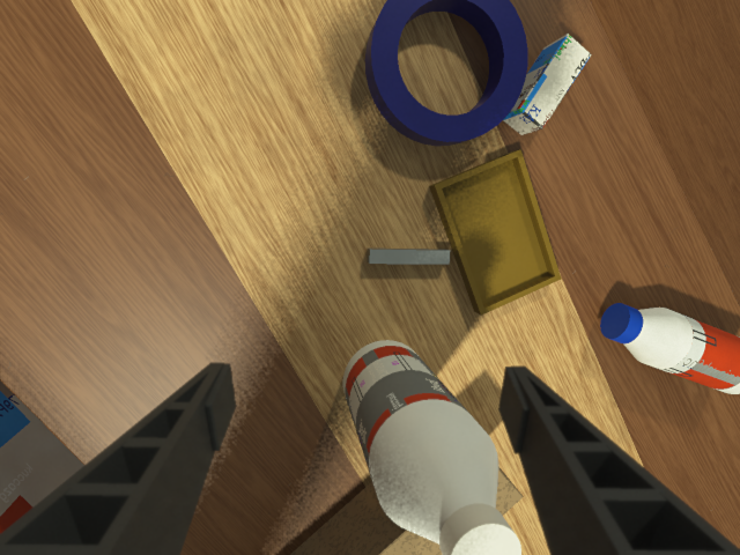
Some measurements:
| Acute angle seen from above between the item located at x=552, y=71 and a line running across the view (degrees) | 56 |
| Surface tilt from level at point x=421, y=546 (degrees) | 0 |
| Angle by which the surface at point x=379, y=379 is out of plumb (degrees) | 0 |
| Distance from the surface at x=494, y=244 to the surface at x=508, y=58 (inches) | 5.2 |
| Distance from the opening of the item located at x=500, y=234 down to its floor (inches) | 0.4 |
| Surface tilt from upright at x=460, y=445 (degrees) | 28 |
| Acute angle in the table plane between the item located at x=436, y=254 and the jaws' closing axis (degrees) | 1 |
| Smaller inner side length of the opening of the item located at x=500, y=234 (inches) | 2.5 |
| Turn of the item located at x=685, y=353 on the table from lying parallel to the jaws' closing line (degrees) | 20 |
